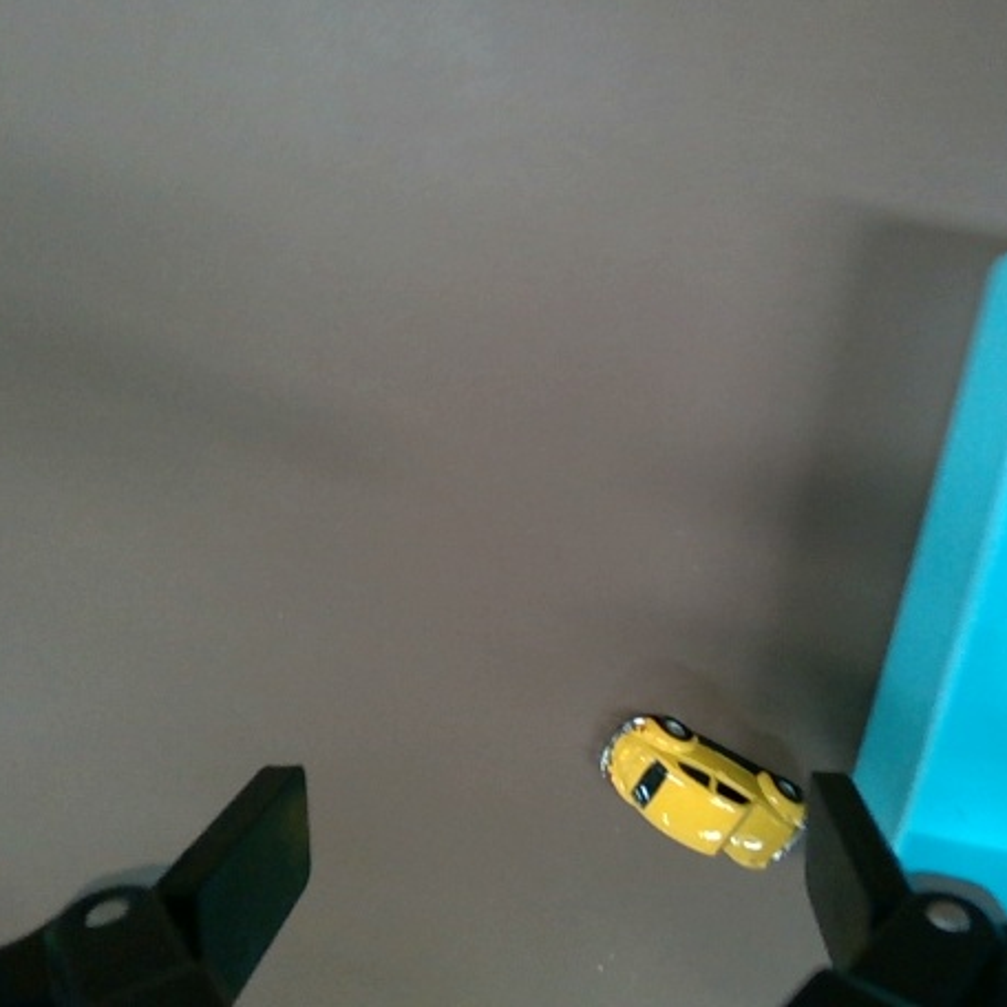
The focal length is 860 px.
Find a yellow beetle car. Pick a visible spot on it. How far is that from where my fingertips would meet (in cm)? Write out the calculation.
Where the fingertips would meet: at (565, 791), depth ≈ 16.4 cm
Yellow beetle car: at (696, 791), depth ≈ 42.7 cm
Forward = object depth - fingertip depth = 42.7 - 16.4 = 26.3 cm
Right of the fingertips ≈ 4.8 cm
Down from the fingertips ≈ 9.6 cm
Total distance = √(forward² + right² + down²) = √(26.3² + 4.8² + 9.6²) = 28.4 cm
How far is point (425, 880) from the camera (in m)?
0.495
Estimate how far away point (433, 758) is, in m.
0.472
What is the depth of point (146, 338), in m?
0.420
